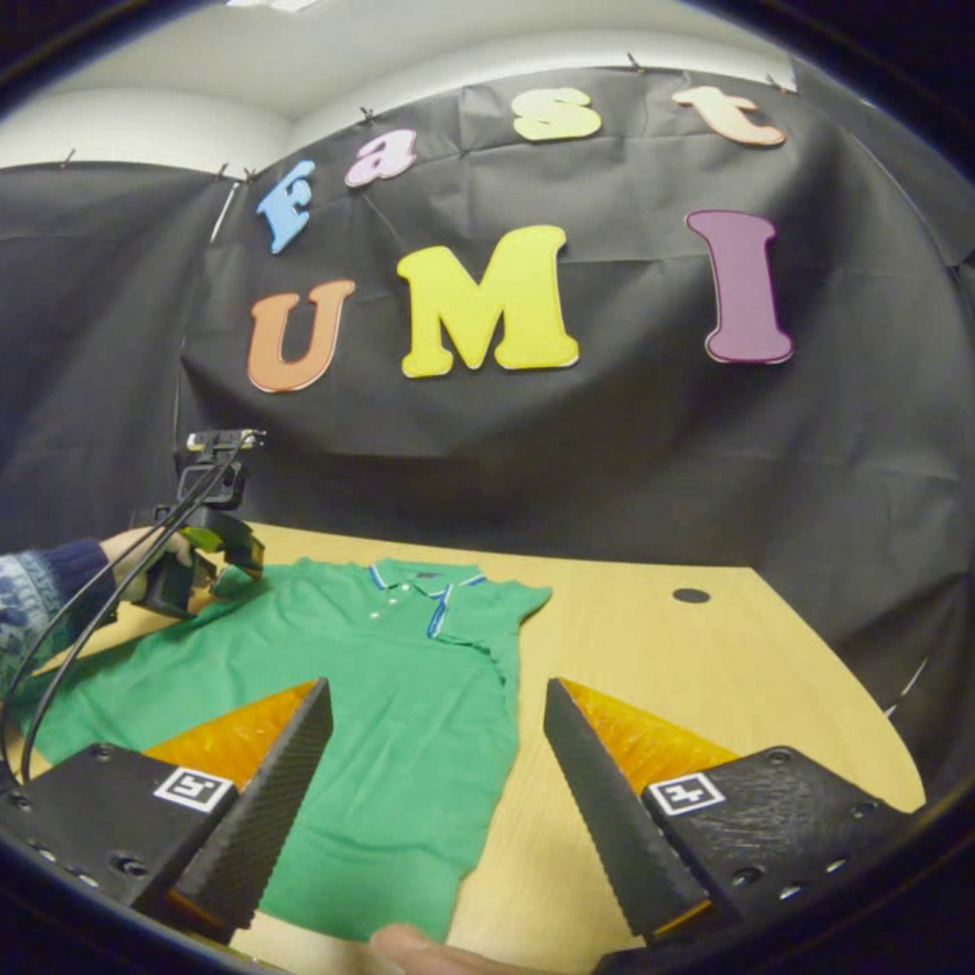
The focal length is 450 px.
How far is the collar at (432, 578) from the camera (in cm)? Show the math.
True size ≈ 14.9 cm
Opposite edges: (369, 574), (479, 582)
Apparent size = √((479 − 369)² + (582 − 574)²) = 110 px
Depth = focal length × true size ÷ apparent size = 450 × 14.9 ÷ 110 = 61.0 cm
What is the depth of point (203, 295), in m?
0.970
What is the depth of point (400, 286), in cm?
77.7
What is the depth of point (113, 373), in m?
0.842
